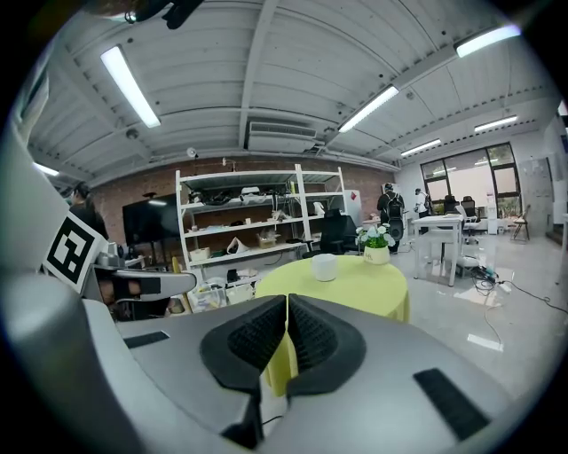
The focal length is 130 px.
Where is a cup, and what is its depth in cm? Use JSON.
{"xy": [326, 266], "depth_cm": 52.4}
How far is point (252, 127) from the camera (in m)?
2.063
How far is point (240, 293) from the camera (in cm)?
179.7
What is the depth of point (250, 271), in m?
2.235
